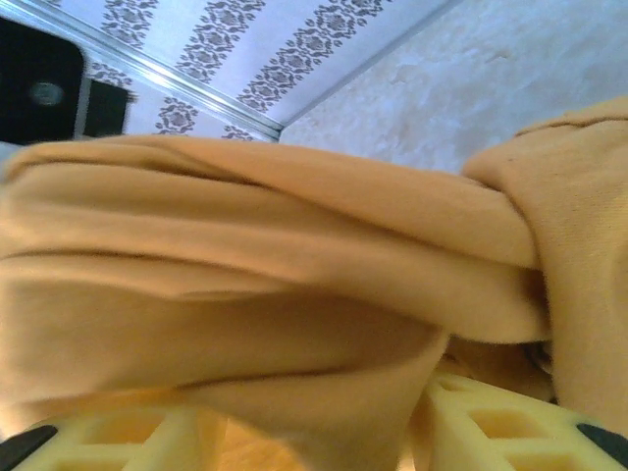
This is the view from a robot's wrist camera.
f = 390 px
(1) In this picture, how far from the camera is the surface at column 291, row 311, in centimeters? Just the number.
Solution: 7.4
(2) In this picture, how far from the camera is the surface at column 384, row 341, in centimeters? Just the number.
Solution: 7.4
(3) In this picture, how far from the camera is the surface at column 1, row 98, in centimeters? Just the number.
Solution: 13.2
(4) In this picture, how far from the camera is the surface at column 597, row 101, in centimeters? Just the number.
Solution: 29.4
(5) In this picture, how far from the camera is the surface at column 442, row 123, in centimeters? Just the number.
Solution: 42.9
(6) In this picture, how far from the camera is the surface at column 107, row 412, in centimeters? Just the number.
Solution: 6.9
